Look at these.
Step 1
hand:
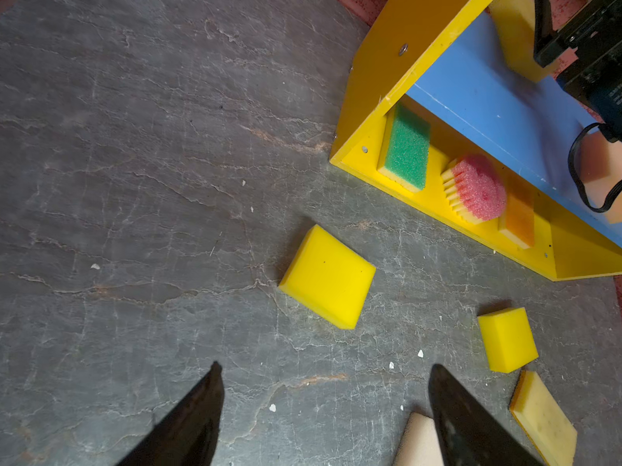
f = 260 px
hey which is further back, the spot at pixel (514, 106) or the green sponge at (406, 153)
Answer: The farther one is the green sponge at (406, 153).
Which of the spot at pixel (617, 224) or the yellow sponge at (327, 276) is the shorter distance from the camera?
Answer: The yellow sponge at (327, 276), it seems.
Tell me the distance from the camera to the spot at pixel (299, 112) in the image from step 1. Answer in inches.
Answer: Maybe 13.6 in.
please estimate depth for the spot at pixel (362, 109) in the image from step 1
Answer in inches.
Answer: 11.4 in or so.
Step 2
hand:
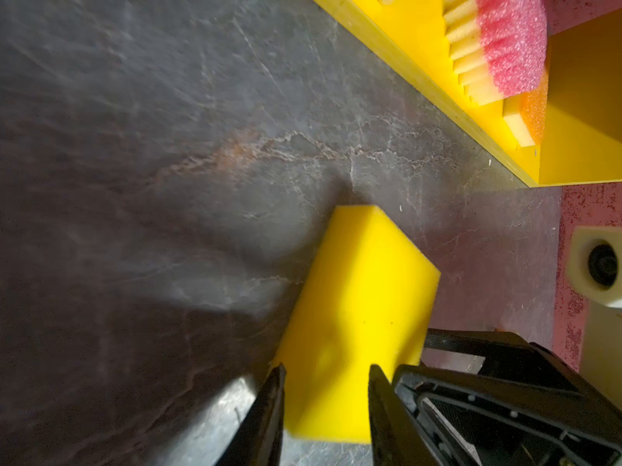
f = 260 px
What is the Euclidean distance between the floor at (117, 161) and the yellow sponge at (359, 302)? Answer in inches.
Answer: My estimate is 3.6 in.
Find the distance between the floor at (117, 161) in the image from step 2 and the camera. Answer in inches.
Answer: Roughly 3.0 in from the viewpoint.
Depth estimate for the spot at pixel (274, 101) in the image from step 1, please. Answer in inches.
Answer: 13.2 in from the camera.
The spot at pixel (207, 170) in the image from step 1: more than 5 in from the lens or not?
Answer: Yes.
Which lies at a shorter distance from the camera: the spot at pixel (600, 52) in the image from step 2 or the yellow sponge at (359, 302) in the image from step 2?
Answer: The yellow sponge at (359, 302) in the image from step 2 is closer to the camera.
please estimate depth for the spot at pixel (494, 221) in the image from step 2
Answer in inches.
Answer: Maybe 10.9 in.
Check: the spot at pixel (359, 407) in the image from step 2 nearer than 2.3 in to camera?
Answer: No.
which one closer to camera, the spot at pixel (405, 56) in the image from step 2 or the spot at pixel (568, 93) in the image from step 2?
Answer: The spot at pixel (405, 56) in the image from step 2 is closest.
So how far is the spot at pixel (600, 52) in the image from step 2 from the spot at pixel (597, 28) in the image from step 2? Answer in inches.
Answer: Straight line: 1.2 in.
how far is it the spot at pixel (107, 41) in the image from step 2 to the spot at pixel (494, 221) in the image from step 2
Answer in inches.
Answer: Straight line: 13.0 in.
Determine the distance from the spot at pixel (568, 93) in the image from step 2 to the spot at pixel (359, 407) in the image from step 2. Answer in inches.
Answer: I'd say 18.1 in.
